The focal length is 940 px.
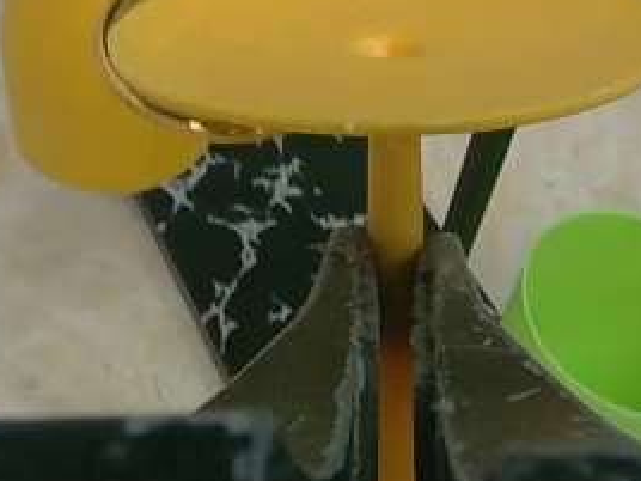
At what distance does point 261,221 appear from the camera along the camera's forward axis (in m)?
0.504

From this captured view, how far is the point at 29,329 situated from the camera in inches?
18.80

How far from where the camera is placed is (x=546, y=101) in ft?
0.327

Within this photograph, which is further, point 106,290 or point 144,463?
point 106,290

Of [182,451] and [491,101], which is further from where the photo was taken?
[491,101]

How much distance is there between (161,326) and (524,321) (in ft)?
0.744

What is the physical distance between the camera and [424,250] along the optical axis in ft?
0.442

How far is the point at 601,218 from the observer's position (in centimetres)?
34.6

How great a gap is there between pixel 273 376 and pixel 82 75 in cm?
25.5

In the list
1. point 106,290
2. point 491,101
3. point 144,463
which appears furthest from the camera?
point 106,290

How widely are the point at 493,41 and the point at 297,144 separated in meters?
0.421

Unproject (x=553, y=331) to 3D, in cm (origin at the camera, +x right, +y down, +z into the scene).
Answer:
(8.9, 3.4, 35.7)

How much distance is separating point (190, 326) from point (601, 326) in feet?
0.705

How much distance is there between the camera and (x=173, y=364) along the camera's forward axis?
18.70 inches

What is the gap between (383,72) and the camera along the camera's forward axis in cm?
11.1

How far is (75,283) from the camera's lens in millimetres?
495

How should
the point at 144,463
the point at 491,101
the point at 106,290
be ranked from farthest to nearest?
the point at 106,290, the point at 491,101, the point at 144,463

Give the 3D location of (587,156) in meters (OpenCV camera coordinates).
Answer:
(0.170, -0.053, 0.581)

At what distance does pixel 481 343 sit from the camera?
9.9 cm

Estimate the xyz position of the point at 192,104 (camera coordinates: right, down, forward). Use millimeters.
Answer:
(-14, -15, 103)

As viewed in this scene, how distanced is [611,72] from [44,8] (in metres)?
0.253

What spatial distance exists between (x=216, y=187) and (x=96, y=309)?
8.8 centimetres
